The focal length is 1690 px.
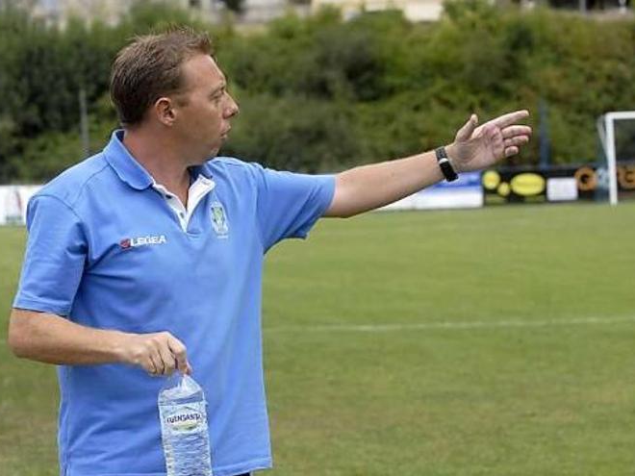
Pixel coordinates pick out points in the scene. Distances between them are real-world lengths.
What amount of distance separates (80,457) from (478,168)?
5.06 ft

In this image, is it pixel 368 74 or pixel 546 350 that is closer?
pixel 546 350

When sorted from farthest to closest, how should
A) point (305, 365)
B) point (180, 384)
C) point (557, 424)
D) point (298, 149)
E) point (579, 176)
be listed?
point (298, 149)
point (579, 176)
point (305, 365)
point (557, 424)
point (180, 384)

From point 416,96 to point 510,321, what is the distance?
187 ft

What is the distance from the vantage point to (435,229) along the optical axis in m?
37.0

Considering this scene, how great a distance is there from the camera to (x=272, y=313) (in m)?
19.6

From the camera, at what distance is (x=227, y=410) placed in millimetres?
4528

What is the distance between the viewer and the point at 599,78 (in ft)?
242

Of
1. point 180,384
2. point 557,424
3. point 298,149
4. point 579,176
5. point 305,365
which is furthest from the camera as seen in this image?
point 298,149

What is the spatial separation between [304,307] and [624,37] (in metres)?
58.5

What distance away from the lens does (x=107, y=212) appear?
4.34 m

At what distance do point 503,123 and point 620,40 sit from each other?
72254 mm

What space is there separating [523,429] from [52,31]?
6660 cm

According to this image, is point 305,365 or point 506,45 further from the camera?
point 506,45

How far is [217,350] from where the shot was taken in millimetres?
4476

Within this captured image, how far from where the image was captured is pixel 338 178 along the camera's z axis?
506 centimetres

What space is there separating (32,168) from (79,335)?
66.3 m

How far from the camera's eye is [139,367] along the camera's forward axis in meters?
4.28

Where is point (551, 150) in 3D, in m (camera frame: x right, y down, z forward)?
(9.49, -3.55, 68.68)

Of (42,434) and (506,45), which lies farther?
(506,45)

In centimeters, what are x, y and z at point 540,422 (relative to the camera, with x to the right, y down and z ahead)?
(146, 121, 1115)

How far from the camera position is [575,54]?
75221mm

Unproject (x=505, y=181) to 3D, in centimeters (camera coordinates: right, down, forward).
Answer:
(564, -170, 5083)
